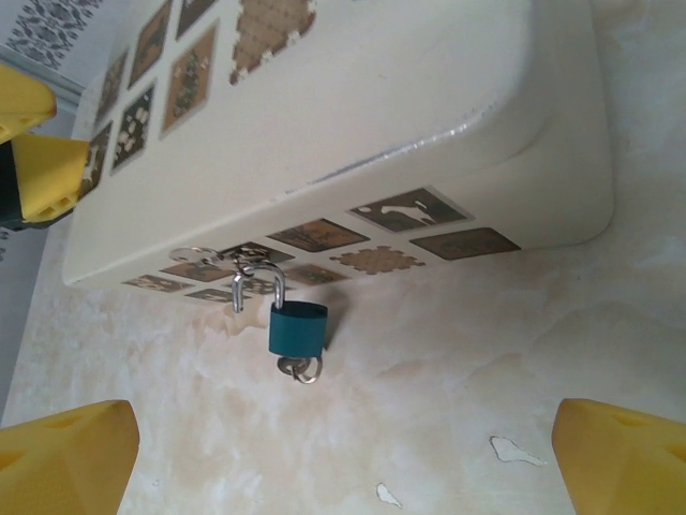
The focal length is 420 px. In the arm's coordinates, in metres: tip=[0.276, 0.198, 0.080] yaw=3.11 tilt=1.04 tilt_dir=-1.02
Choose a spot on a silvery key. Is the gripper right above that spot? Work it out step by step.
Silvery key: pixel (298, 368)
Spot straight below the gripper: (483, 419)
Offset right in the picture ~ -0.083 m
Offset up in the picture ~ 0.022 m
Picture right, in the arm's axes = (cos(yaw), sin(yaw)) = (cos(3.11), sin(3.11)) = (-1.000, 0.032)
Picture up, in the arm's axes = (-sin(yaw), cos(yaw)) = (-0.032, -1.000)
Move = offset right * picture right + offset up * picture up = -0.083 * (-1.000, 0.032) + 0.022 * (-0.032, -1.000) = (0.082, -0.025) m
Goal = tip + move = (0.276, 0.198) + (0.082, -0.025) = (0.358, 0.173) m
Distance to move = sqrt(0.082**2 + (-0.025)**2) = 0.086 m
Lined up (within 0.02 m)? 0.086 >= 0.02, so no
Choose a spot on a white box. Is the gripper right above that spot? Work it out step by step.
White box: pixel (354, 97)
Spot straight below the gripper: (483, 419)
Offset right in the picture ~ 0.017 m (measured parallel to the ground, though from here the point appears left of the landing spot)
Offset up in the picture ~ 0.070 m
Picture right, in the arm's axes = (cos(yaw), sin(yaw)) = (cos(3.11), sin(3.11)) = (-1.000, 0.032)
Picture up, in the arm's axes = (-sin(yaw), cos(yaw)) = (-0.032, -1.000)
Move = offset right * picture right + offset up * picture up = 0.017 * (-1.000, 0.032) + 0.070 * (-0.032, -1.000) = (-0.019, -0.069) m
Goal = tip + move = (0.276, 0.198) + (-0.019, -0.069) = (0.257, 0.129) m
Distance to move = sqrt((-0.019)**2 + (-0.069)**2) = 0.072 m
Lined up (within 0.02 m)? 0.072 >= 0.02, so no
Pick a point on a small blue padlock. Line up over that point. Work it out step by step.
Small blue padlock: pixel (297, 328)
Spot straight below the gripper: (483, 419)
Offset right in the picture ~ -0.067 m
Offset up in the picture ~ 0.037 m
Picture right, in the arm's axes = (cos(yaw), sin(yaw)) = (cos(3.11), sin(3.11)) = (-1.000, 0.032)
Picture up, in the arm's axes = (-sin(yaw), cos(yaw)) = (-0.032, -1.000)
Move = offset right * picture right + offset up * picture up = -0.067 * (-1.000, 0.032) + 0.037 * (-0.032, -1.000) = (0.066, -0.039) m
Goal = tip + move = (0.276, 0.198) + (0.066, -0.039) = (0.342, 0.159) m
Distance to move = sqrt(0.066**2 + (-0.039)**2) = 0.077 m
Lined up before moving (within 0.02 m)? 0.077 >= 0.02, so no
